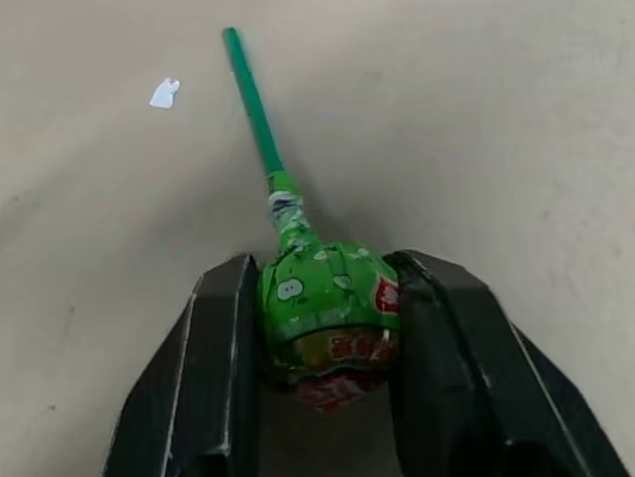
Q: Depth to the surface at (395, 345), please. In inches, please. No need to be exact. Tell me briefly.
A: Estimated at 3 in.
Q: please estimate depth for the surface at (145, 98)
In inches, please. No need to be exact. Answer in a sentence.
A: It's 5 in away.
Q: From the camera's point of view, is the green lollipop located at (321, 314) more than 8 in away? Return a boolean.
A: false
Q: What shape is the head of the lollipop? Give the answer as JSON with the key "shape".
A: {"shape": "round"}
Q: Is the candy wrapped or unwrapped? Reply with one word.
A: Wrapped
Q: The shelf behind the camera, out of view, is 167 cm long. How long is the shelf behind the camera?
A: 167 cm
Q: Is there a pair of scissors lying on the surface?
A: No, there are no scissors in view.
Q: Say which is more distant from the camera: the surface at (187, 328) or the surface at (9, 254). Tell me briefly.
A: Probably the surface at (9, 254).
